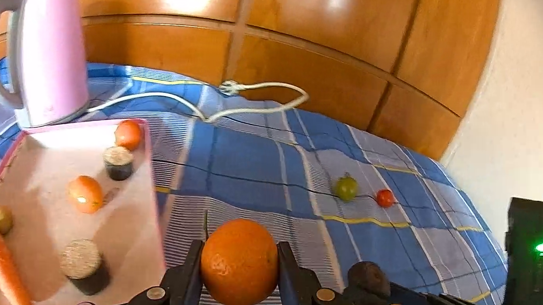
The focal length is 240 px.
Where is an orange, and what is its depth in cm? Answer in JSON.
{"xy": [240, 260], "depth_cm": 9.5}
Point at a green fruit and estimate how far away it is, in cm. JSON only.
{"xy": [345, 187], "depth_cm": 30.5}
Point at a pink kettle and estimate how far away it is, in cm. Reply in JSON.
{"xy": [47, 91], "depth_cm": 24.8}
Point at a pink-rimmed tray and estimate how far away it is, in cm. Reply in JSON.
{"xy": [40, 196], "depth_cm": 19.3}
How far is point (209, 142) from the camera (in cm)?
33.0
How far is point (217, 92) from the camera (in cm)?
46.6
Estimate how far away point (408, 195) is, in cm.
36.8
